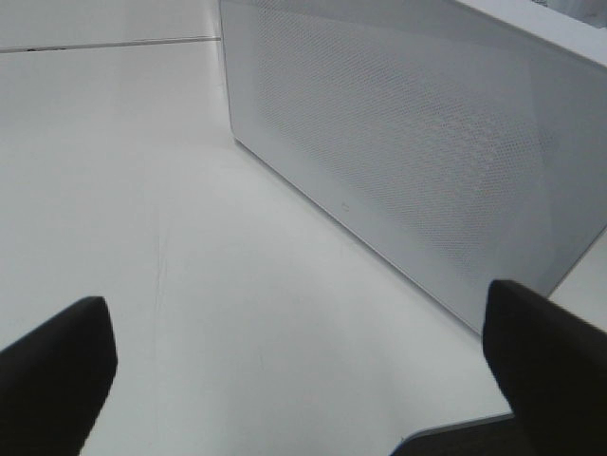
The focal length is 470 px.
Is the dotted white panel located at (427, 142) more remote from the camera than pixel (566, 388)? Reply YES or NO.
YES
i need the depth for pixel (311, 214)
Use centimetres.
48.2 cm
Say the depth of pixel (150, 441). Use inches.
13.3 in
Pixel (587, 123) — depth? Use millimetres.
237 mm
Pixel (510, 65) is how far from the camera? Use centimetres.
25.2 cm
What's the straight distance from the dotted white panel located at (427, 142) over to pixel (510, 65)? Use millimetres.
82 mm
